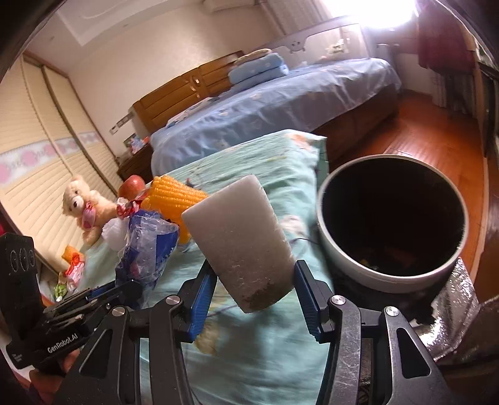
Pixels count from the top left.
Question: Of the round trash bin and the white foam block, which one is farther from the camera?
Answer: round trash bin

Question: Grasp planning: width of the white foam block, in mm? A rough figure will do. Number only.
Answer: 45

